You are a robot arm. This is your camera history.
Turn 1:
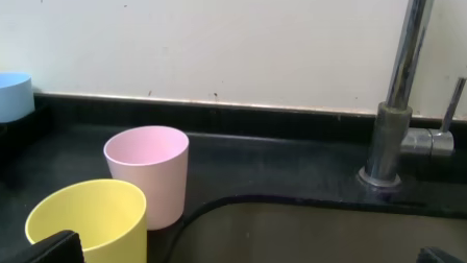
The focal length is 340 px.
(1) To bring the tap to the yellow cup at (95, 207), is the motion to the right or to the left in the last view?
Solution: left
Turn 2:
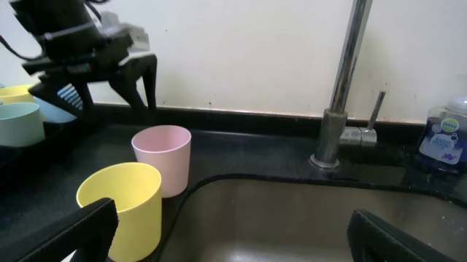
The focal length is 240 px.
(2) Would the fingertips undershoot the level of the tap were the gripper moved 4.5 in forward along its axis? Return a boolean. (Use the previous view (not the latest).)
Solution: true
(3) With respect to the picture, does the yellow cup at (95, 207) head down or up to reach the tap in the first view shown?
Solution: up
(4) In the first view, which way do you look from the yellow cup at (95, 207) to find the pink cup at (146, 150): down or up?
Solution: up
